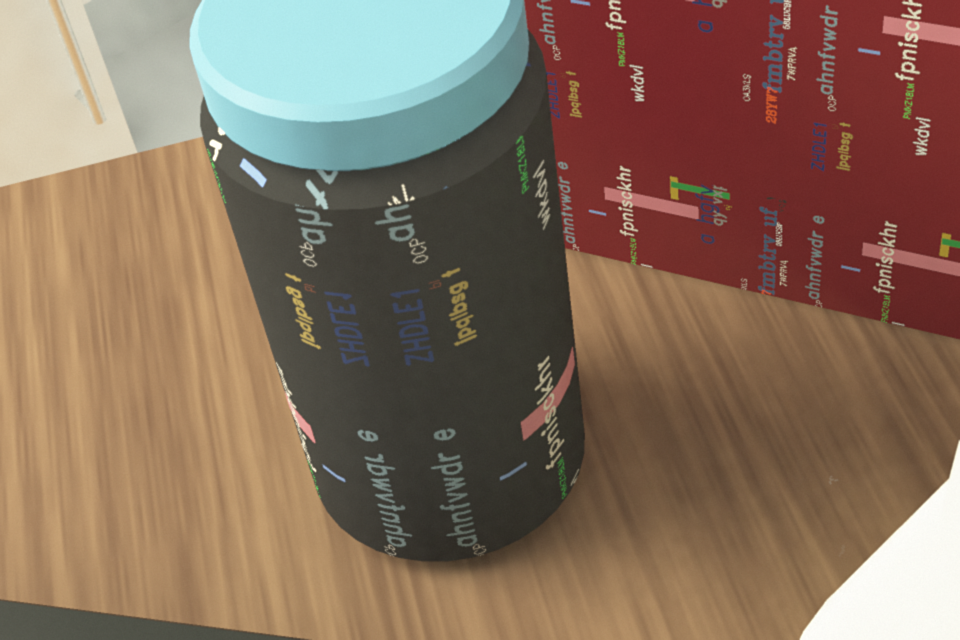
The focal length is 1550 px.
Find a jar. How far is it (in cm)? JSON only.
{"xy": [403, 256], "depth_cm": 28.3}
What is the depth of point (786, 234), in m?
0.387
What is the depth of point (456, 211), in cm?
28.0
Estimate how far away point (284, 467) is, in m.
0.387
